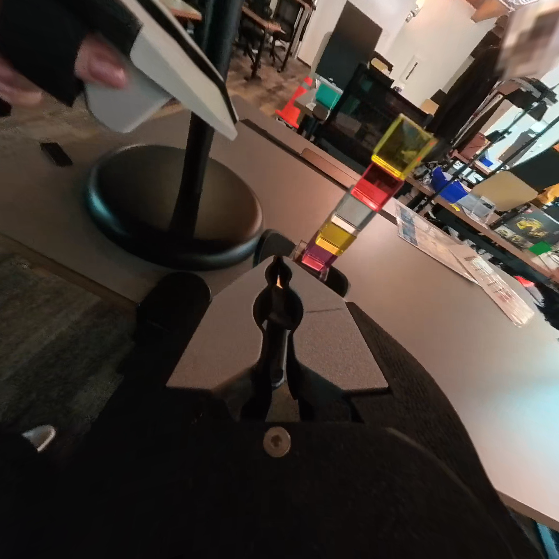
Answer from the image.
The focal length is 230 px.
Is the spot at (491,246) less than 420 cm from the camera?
yep
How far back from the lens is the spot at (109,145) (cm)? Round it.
37 cm from the camera.
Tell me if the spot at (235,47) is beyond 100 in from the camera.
yep
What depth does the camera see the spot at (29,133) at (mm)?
Somewhere near 1349 mm.
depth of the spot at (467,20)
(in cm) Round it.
Maybe 471 cm.
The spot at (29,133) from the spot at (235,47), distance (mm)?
approx 4720 mm
